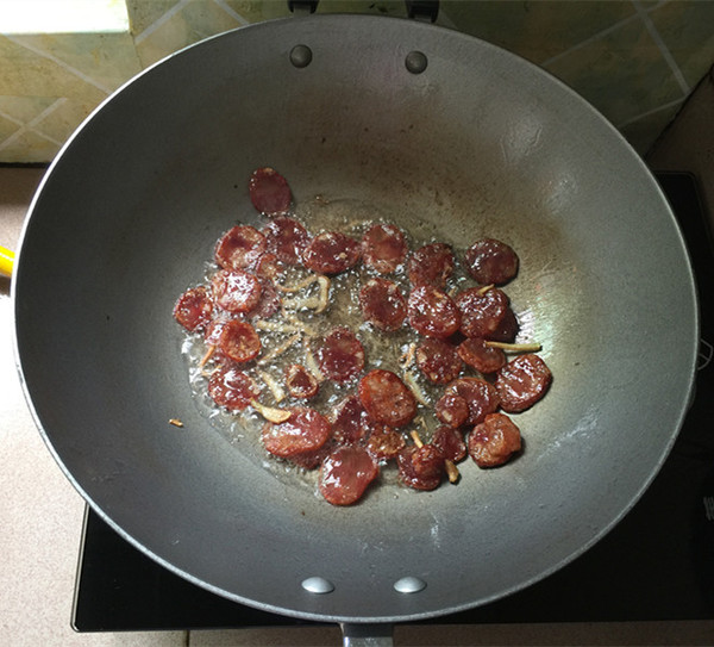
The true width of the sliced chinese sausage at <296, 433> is 0.02m.
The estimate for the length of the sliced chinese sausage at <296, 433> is 0.04m.
